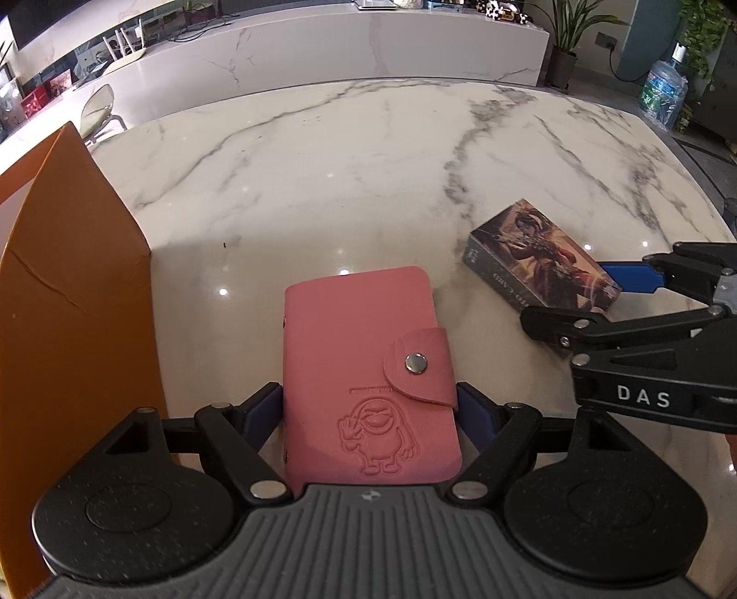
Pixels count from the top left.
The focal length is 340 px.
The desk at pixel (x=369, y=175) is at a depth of 239 mm.
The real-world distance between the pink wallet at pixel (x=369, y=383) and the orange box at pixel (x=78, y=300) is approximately 128 mm.
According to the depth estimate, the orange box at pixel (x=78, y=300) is 104 mm from the camera.
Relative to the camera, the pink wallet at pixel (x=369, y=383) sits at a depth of 134 mm.
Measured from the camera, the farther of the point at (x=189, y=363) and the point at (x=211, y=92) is the point at (x=211, y=92).
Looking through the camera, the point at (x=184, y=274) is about 196 mm away.
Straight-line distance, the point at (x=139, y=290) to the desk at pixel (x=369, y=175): 176 mm.
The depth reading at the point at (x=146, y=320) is 170 mm.
